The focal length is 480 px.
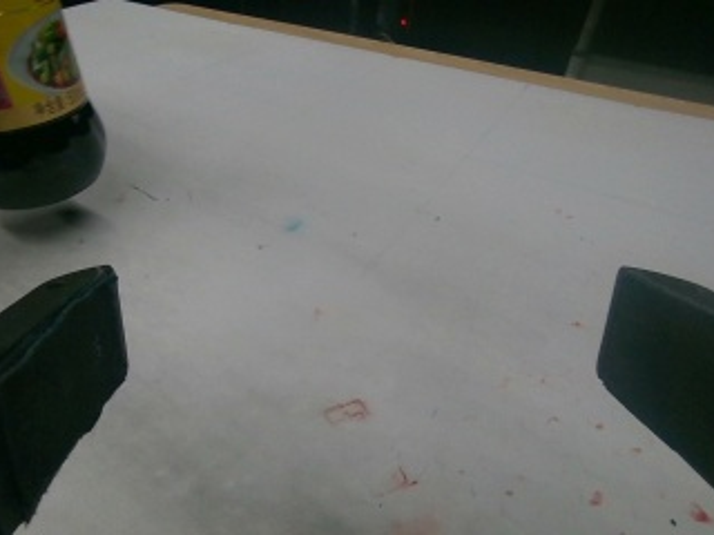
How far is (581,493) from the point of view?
14.5 centimetres

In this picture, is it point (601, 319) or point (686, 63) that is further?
point (686, 63)

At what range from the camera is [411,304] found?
200mm

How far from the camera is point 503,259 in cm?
22.8

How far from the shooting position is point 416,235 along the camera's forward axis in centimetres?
23.8

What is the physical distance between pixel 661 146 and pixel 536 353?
23.4 centimetres

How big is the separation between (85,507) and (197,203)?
0.154 metres

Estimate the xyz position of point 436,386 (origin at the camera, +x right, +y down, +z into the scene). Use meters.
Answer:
(0.027, 0.041, 0.169)

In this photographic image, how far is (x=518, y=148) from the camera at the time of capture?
321 millimetres

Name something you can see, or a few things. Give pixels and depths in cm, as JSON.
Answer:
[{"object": "bottle", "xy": [16, 123], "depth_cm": 18.2}]

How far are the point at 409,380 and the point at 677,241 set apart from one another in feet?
0.559

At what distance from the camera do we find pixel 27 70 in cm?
17.7

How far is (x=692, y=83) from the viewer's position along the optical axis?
136.8 cm

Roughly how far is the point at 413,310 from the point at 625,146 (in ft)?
0.750

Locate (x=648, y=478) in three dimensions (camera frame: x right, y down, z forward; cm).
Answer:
(8.7, 6.3, 15.1)

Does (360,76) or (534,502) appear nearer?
(534,502)

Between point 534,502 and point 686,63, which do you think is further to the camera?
point 686,63

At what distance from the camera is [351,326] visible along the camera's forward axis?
187mm
